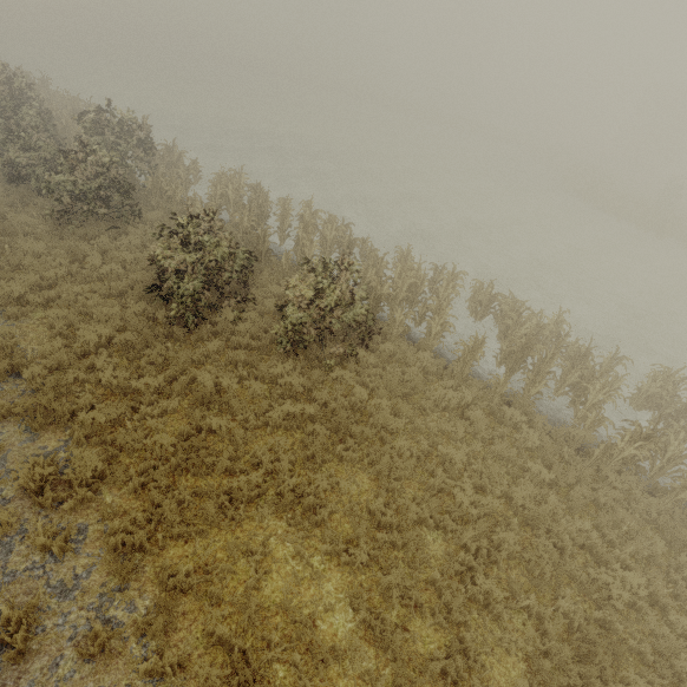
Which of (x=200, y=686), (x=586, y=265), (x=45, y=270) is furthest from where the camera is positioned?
(x=586, y=265)

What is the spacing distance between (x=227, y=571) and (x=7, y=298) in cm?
919

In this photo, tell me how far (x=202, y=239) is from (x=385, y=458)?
6836 millimetres

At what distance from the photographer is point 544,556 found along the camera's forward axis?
23.1ft

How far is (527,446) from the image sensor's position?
962 centimetres

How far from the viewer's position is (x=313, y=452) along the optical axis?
26.9 feet

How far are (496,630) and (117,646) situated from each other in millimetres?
5815

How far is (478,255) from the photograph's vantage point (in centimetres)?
2020

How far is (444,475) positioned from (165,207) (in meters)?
15.5

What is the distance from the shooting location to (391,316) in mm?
12193

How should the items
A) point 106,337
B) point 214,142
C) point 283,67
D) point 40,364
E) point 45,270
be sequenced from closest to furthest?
point 40,364 < point 106,337 < point 45,270 < point 214,142 < point 283,67

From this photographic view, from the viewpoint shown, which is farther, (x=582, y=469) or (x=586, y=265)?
(x=586, y=265)

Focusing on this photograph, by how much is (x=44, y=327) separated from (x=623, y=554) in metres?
14.2

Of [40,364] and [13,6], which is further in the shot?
[13,6]

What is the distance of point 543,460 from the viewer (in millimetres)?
9440

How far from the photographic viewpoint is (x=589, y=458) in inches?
371

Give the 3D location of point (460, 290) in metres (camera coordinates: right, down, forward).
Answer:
(5.18, -2.33, 16.49)

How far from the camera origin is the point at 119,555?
244 inches

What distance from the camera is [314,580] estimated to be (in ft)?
21.3

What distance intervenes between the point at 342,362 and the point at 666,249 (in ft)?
104

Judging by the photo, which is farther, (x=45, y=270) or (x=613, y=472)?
(x=45, y=270)

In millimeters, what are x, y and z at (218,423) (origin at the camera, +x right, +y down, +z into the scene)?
(-2596, 1655, 7987)

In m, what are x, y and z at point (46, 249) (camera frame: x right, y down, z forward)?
(-9.38, -2.98, 11.99)
